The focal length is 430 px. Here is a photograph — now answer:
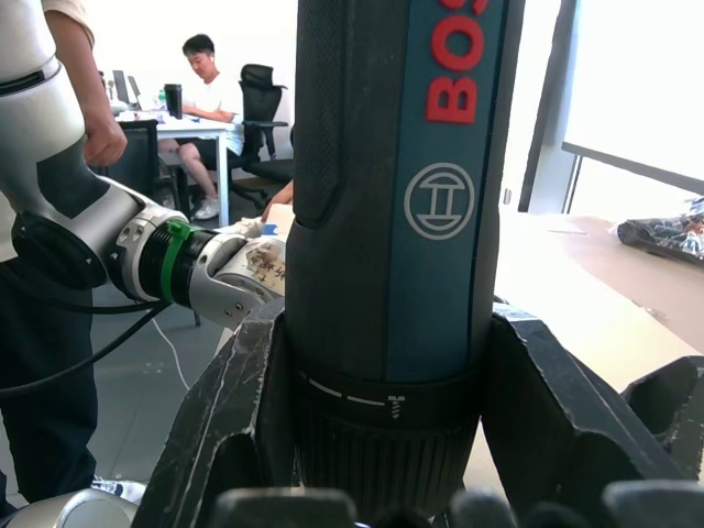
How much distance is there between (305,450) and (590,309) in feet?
1.328

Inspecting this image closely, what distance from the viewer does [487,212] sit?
67mm

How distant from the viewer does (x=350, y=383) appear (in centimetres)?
7.2

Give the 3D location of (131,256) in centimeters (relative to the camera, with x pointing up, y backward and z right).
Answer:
(0.1, -28.0, -14.5)

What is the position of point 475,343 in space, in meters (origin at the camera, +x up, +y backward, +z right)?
(-0.015, -0.075, 0.021)

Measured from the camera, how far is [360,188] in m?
0.063

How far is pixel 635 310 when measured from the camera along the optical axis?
41.6 cm

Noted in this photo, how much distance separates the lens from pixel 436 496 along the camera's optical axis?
86 millimetres

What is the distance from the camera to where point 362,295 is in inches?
2.63

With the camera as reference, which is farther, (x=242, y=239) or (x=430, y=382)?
(x=242, y=239)

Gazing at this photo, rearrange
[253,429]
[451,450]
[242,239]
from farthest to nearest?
1. [242,239]
2. [451,450]
3. [253,429]

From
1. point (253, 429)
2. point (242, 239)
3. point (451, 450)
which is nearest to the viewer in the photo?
point (253, 429)

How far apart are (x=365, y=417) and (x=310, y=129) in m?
0.048

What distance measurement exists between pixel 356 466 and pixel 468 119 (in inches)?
2.48

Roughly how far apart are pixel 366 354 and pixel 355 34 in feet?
0.153

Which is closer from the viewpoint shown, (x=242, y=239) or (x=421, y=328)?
(x=421, y=328)

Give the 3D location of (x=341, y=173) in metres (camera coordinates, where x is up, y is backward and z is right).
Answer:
(0.012, -0.063, -0.002)

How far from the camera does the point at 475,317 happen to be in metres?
0.073

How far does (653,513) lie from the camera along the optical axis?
0.150 ft

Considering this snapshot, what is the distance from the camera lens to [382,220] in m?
0.064

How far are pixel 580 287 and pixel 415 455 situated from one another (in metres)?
0.446
